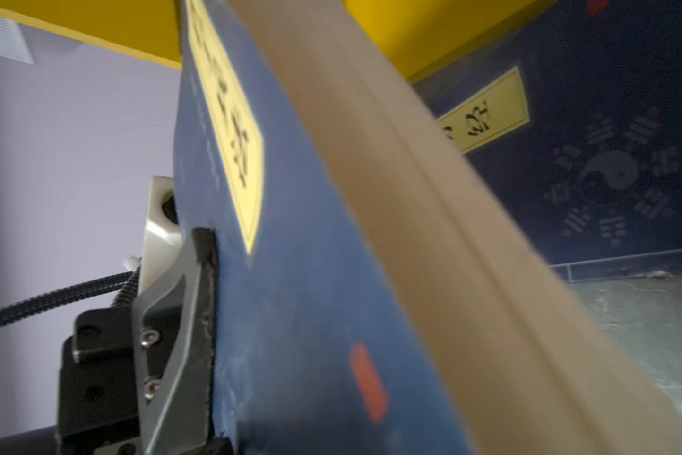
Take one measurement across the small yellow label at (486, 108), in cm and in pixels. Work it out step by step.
Physical size ≈ 3.2 cm
Edge pixels: (476, 93), (504, 134)
Apparent size = sqrt((504 - 476)^2 + (134 - 93)^2) = 50 px
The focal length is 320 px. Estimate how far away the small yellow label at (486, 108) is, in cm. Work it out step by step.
Depth = focal length * physical size / apparent size = 320 * 3.2 / 50 = 20.5 cm
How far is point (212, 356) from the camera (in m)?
0.112
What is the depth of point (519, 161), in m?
0.187
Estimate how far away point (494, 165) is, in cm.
19.9
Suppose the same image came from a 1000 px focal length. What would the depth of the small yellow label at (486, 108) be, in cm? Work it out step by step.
Depth = focal length * physical size / apparent size = 1000 * 3.2 / 50 = 64.0 cm
